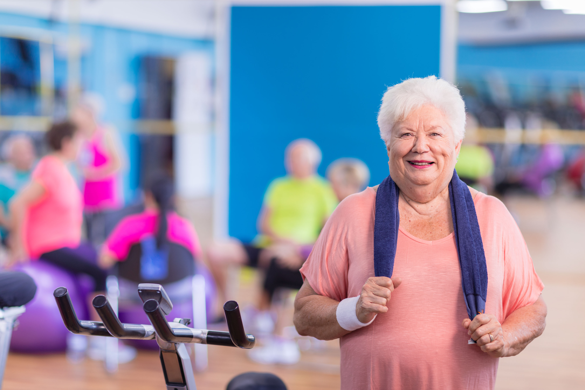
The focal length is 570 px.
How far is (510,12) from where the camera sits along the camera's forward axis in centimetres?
1209

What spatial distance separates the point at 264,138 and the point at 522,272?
329 cm

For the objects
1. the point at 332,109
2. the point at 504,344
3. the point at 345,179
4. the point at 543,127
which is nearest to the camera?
the point at 504,344

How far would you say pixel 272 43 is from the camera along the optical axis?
176 inches

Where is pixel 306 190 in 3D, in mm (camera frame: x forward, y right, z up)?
(3939, 93, 28)

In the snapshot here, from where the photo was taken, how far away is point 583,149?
479 inches

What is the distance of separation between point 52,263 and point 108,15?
664cm

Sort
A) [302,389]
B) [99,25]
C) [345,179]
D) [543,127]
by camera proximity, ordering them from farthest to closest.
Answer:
[543,127], [99,25], [345,179], [302,389]

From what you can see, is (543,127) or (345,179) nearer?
(345,179)

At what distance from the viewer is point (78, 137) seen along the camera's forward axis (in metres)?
3.57

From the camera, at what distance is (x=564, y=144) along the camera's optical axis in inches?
493

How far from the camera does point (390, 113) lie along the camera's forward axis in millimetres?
1445

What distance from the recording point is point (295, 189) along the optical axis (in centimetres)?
397

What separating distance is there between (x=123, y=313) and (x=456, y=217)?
2449 mm

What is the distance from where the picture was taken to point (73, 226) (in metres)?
3.56

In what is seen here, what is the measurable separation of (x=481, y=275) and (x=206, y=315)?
2463mm

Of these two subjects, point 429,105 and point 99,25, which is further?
point 99,25

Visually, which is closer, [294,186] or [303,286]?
[303,286]

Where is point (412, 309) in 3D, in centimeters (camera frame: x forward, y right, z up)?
(139, 29, -28)

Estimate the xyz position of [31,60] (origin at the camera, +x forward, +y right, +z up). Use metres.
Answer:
(8.23, -3.75, 1.93)

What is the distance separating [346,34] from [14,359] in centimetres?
312

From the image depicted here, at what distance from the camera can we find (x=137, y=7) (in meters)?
9.32

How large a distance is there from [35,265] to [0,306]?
6.75ft
